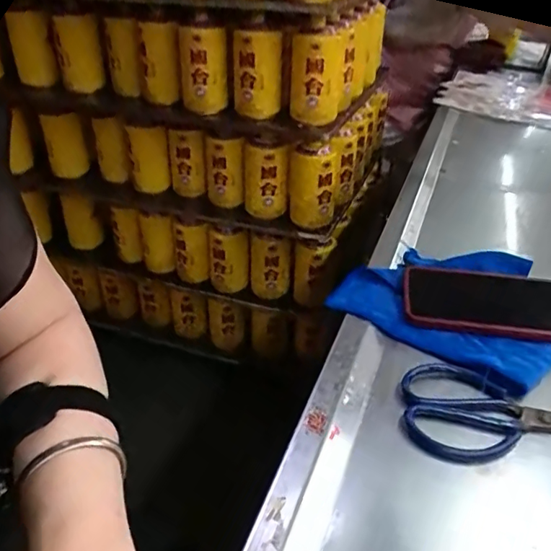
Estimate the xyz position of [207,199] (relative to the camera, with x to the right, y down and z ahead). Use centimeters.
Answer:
(-14.5, -16.2, 113.3)

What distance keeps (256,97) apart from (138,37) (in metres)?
0.277

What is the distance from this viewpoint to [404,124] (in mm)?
1425

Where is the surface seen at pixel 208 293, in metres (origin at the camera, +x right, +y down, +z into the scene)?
(-0.157, 0.041, 1.252)

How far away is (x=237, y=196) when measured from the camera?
1.093m

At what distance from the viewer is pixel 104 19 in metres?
1.045

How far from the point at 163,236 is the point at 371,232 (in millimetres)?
475

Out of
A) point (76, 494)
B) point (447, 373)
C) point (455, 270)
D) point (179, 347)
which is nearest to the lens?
point (76, 494)

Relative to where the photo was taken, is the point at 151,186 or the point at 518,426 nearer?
the point at 518,426

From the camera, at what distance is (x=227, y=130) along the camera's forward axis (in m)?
1.036

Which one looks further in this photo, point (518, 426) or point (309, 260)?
point (309, 260)

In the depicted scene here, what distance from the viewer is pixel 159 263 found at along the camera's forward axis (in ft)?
4.102

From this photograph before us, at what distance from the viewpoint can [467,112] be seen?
117.4cm

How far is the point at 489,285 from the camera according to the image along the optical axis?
55.7 centimetres

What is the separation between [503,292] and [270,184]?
57.1 centimetres

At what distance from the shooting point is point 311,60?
0.915 meters

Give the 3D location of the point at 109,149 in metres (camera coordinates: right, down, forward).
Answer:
(-0.372, -0.282, 1.193)

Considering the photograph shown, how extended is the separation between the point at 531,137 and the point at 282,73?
64.4cm

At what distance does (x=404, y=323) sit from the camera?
514 mm

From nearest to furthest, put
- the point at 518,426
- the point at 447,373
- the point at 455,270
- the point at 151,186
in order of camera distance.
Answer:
the point at 518,426 < the point at 447,373 < the point at 455,270 < the point at 151,186

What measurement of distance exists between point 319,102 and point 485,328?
56.3 cm

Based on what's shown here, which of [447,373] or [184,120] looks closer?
[447,373]

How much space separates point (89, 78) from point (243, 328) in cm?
63.8
